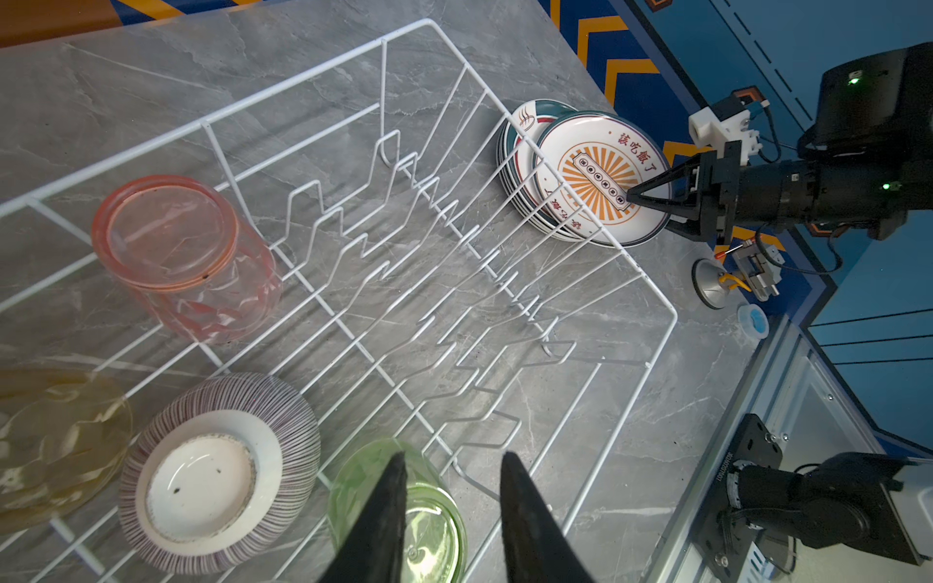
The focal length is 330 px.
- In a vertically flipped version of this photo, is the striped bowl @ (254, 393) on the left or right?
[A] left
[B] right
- [A] left
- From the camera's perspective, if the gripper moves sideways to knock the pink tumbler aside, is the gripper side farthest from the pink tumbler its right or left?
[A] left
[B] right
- [B] right
